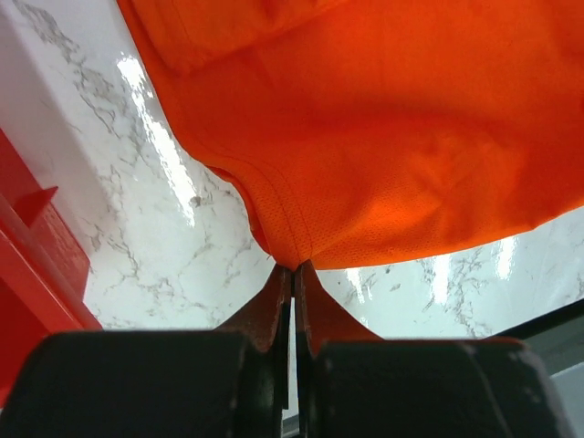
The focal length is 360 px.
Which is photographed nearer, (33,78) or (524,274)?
(33,78)

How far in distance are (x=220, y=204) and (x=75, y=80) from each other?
0.103 m

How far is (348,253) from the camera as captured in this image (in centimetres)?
18.8

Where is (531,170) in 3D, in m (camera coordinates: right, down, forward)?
(0.166, -0.036, 0.251)

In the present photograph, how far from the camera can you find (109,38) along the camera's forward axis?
173mm

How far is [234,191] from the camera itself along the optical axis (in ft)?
0.764

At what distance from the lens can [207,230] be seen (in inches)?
9.54

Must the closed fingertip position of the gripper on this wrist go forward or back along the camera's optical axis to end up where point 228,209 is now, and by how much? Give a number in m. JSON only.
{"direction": "forward", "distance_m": 0.089}

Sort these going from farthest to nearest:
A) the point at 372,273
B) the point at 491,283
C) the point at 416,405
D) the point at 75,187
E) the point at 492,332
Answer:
the point at 492,332
the point at 491,283
the point at 372,273
the point at 75,187
the point at 416,405

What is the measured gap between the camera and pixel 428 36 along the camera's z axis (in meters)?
0.214

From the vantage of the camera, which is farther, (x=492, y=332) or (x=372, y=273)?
(x=492, y=332)

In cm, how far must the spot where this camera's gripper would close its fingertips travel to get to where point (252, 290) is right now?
14.0

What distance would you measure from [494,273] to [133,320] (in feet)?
1.089

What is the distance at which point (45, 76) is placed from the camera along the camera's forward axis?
174mm

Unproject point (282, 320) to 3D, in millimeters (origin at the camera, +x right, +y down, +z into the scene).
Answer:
(-4, 24, 87)

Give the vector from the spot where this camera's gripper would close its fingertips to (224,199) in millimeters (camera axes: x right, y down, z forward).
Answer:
(-46, -32, 85)

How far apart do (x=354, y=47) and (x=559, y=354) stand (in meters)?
0.512

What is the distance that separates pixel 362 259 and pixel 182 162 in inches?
4.74

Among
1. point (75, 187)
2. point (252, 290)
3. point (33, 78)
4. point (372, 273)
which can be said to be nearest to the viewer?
point (33, 78)

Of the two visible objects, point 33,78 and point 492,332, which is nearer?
point 33,78

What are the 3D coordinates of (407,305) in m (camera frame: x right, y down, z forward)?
(0.106, 0.081, 0.343)

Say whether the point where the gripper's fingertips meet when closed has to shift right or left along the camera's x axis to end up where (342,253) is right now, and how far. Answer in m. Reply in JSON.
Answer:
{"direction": "right", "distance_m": 0.025}

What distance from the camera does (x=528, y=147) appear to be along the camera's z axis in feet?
0.830

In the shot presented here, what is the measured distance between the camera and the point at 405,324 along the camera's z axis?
359 mm

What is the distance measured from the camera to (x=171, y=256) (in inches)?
9.63

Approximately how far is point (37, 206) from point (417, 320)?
329 mm

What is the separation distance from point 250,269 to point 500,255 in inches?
9.60
